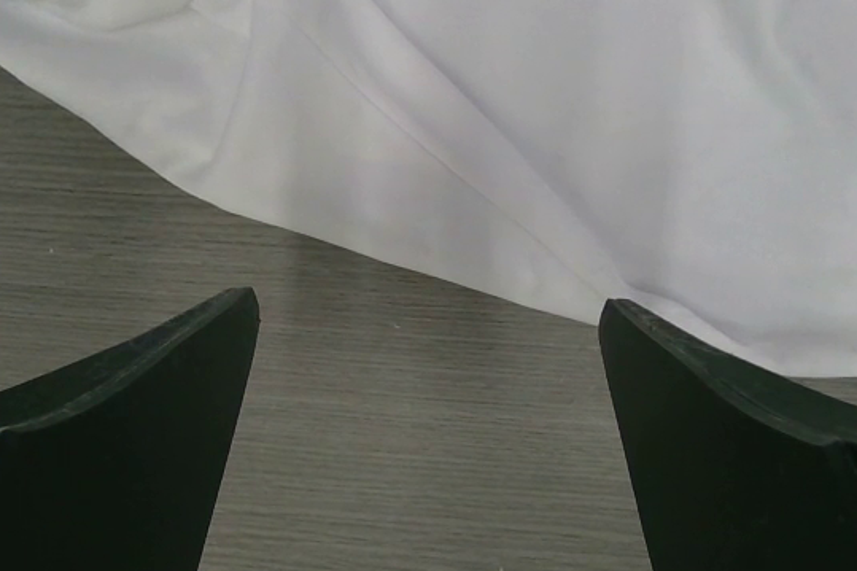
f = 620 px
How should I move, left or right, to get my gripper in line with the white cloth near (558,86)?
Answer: right
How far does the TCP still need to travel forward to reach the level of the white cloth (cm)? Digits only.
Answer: 12.0
